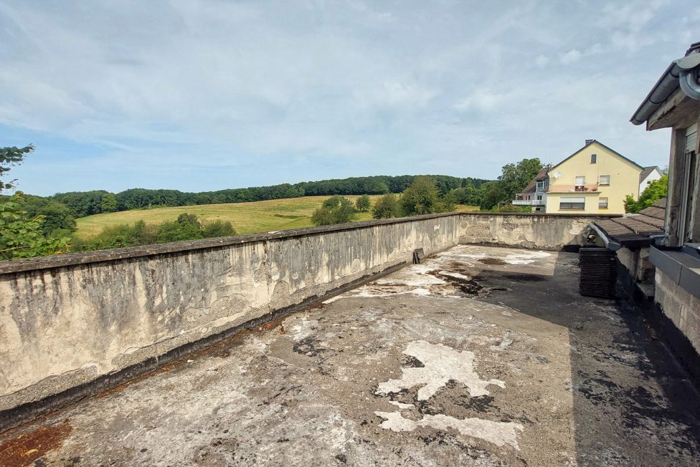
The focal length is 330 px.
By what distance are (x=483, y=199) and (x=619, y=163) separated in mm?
40325

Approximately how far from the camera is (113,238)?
2442cm

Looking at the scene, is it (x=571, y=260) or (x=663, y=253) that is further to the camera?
(x=571, y=260)

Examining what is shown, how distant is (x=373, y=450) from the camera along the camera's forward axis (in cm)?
221

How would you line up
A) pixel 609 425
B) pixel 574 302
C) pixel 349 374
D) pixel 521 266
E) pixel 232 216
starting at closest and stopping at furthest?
1. pixel 609 425
2. pixel 349 374
3. pixel 574 302
4. pixel 521 266
5. pixel 232 216

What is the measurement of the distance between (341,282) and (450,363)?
304 centimetres

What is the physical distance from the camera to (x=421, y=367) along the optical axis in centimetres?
332

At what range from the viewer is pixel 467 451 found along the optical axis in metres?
2.19

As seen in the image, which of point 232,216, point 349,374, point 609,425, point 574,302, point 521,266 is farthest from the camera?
point 232,216

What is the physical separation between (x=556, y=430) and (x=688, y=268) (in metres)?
1.64

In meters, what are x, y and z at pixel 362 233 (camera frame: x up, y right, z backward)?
(0.01, 0.26, -6.80)

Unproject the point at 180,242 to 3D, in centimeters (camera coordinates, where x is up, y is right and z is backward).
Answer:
(-10, -192, -371)

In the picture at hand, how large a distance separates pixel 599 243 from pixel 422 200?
162 feet

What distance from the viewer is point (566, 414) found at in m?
2.56

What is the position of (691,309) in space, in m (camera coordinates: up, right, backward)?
(-0.69, 3.13, -3.01)

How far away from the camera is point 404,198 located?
61750mm

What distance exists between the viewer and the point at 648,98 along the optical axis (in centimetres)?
362

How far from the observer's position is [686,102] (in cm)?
326

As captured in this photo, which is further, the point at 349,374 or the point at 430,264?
the point at 430,264

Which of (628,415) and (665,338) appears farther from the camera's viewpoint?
(665,338)

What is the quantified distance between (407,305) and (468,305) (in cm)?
100

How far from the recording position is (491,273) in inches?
307

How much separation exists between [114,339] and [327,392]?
2.03 meters
